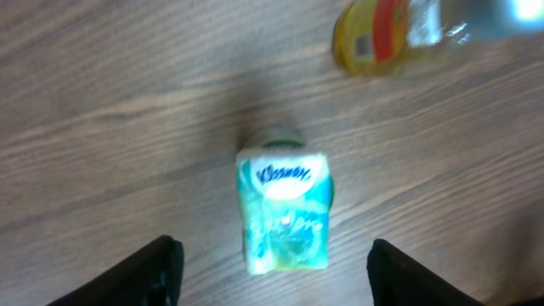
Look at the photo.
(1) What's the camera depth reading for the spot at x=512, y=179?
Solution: ~294 mm.
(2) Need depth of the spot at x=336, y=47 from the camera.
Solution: ~234 mm.
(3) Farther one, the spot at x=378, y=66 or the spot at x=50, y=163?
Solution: The spot at x=50, y=163.
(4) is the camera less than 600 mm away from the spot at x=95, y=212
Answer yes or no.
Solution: Yes.
